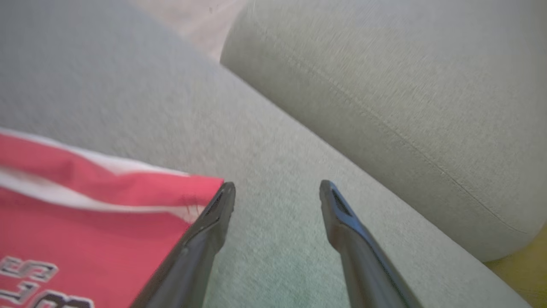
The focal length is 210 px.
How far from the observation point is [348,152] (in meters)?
0.293

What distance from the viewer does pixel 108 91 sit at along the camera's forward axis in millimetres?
156

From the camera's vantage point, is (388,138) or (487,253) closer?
(388,138)

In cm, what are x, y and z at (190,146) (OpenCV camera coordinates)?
(-6.3, -1.9, 15.8)

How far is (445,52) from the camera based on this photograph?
0.281 meters

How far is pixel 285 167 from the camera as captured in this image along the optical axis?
173mm

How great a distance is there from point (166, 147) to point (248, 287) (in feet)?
0.366

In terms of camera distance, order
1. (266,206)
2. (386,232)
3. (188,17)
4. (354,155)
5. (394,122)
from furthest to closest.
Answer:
(188,17) > (354,155) > (394,122) > (386,232) > (266,206)

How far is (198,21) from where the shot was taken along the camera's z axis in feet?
2.227

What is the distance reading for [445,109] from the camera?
0.260m

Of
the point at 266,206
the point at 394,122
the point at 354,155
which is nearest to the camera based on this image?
the point at 266,206

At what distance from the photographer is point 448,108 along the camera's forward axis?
0.854ft

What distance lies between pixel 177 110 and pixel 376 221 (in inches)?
7.48

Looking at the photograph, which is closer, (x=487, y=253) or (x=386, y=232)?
(x=386, y=232)

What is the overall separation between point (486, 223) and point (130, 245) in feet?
1.306

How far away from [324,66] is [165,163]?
21.9 cm

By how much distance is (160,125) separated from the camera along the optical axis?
158mm

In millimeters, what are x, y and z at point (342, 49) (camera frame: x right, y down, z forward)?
(85, -152, 260)

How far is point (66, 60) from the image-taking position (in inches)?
6.18

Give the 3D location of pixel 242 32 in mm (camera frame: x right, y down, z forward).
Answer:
(-41, -185, 278)

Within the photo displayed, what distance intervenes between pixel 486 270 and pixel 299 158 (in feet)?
0.774

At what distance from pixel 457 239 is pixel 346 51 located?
305 mm

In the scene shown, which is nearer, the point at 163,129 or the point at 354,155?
the point at 163,129
